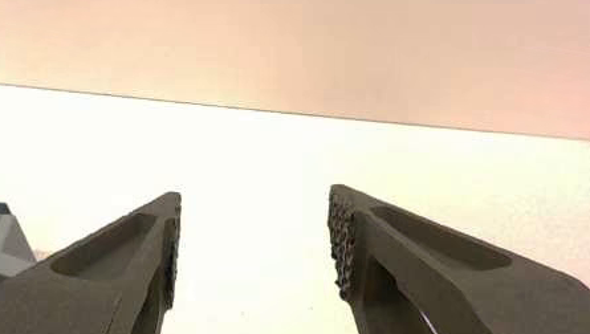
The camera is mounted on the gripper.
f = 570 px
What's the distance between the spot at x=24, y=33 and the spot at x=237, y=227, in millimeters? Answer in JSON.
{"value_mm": 306}
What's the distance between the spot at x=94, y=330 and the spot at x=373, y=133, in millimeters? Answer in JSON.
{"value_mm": 542}
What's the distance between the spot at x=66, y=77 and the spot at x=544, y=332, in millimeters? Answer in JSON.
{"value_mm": 603}
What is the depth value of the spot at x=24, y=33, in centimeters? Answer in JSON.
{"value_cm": 55.6}
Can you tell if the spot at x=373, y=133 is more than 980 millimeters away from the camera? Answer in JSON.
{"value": false}
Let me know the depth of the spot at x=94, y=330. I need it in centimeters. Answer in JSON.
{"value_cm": 7.3}
